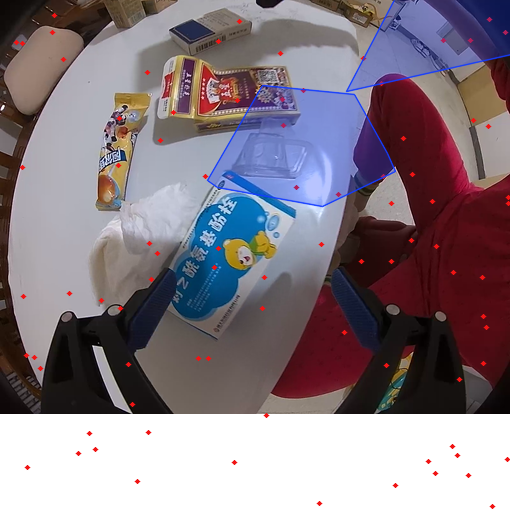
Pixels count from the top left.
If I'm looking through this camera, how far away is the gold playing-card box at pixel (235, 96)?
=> Approx. 0.139 m.
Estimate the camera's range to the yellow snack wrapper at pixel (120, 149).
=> Approx. 0.132 m.
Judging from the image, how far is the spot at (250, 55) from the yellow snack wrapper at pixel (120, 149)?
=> Approx. 0.167 m.
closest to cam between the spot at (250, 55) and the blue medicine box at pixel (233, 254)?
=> The blue medicine box at pixel (233, 254).
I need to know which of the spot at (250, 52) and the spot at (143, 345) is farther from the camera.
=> The spot at (250, 52).
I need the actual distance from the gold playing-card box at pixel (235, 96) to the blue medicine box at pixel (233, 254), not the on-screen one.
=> Approx. 0.124 m.
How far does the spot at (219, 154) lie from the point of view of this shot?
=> Approx. 0.155 m.
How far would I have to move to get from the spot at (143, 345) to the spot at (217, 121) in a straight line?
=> Approx. 0.154 m.
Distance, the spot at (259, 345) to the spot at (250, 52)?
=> Approx. 0.302 m.
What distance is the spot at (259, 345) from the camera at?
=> Approx. 0.149 m.
